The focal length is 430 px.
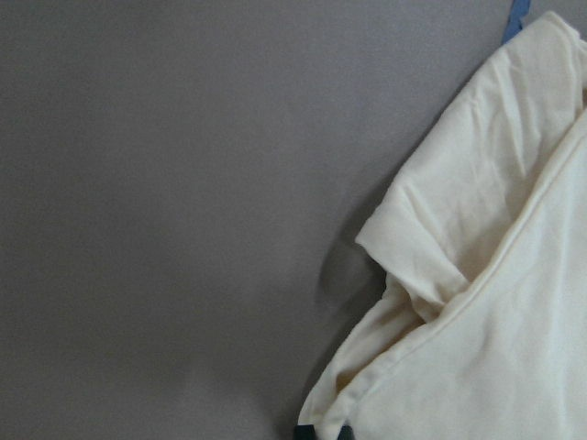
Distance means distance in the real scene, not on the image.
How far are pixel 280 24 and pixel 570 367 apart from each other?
0.618ft

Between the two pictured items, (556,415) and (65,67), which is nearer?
(65,67)

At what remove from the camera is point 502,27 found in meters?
0.194

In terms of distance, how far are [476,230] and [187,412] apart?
132mm

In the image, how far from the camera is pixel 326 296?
167mm

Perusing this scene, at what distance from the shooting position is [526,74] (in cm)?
19.1

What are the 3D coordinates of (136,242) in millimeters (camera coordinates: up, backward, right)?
(-7, -149, -55)

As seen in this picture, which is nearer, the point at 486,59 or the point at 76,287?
the point at 76,287

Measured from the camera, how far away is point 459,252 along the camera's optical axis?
173 millimetres

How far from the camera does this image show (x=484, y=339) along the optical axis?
0.167 m

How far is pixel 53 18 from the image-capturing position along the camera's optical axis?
0.147 metres

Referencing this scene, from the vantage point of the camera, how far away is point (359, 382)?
0.154 meters

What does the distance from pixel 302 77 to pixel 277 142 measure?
28mm

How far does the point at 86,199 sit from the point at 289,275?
0.252 ft

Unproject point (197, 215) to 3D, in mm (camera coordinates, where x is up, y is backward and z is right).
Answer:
(2, -155, -35)

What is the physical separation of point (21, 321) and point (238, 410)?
0.261ft

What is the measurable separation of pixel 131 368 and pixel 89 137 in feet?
0.265

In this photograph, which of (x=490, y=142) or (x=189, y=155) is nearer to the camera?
(x=189, y=155)

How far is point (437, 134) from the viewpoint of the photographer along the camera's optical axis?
0.179m

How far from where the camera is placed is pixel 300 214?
0.166m

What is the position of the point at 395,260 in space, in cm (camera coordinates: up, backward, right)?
(-1.4, -15.8, 3.8)
